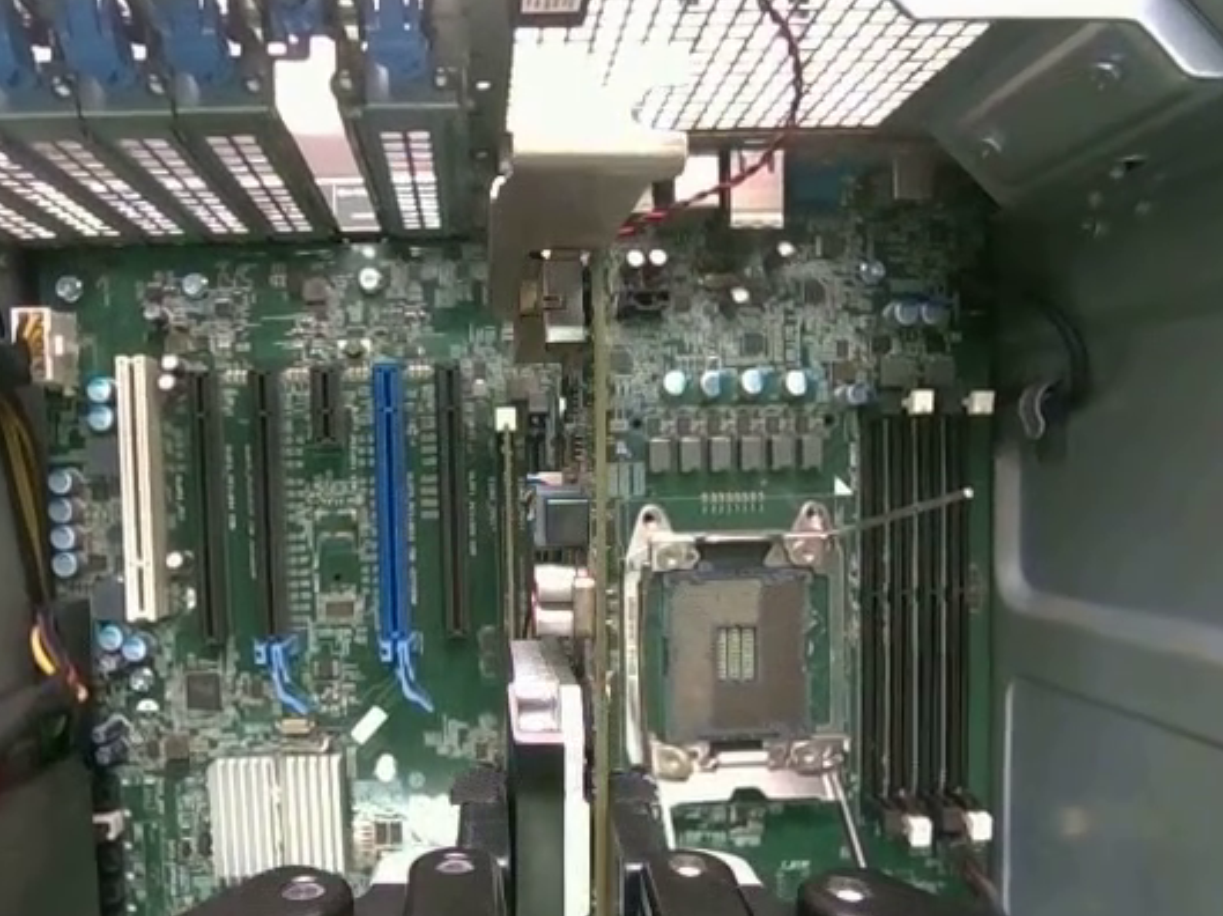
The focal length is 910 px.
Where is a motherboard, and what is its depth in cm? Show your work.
Location: (322, 479)
Opposite edges: (58, 579), (984, 524)
Size in pixels = sqrt((984 - 58)**2 + (579 - 524)**2) = 928 px
Real size ~ 31.7 cm
Distance = focal length * real size / size in pixels = 910 * 31.7 / 928 = 31.1 cm
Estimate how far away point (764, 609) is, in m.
0.311
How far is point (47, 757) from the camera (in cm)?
27.1
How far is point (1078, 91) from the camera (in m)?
0.204
